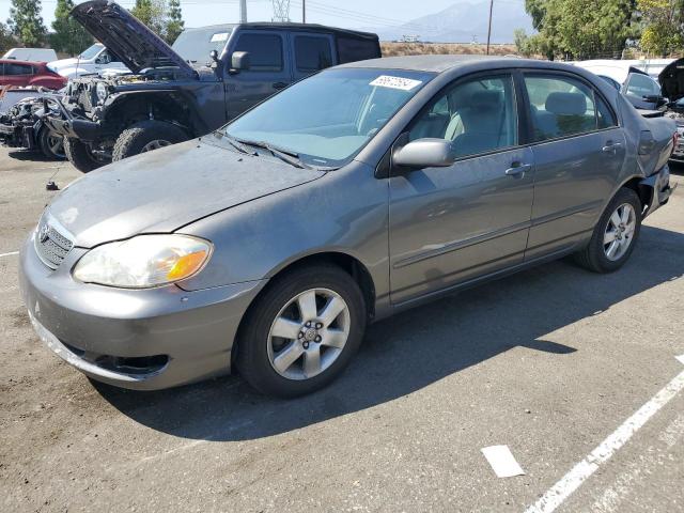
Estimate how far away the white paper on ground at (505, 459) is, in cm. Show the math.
Edges: (481, 449), (524, 473)
Physical size ≈ 21.8 cm
Size in the image = √((524 − 481)² + (473 − 449)²) = 49 px
Focal length ≈ 590 px
Distance = focal length × physical size / size in the image = 590 × 21.8 / 49 = 262.5 cm
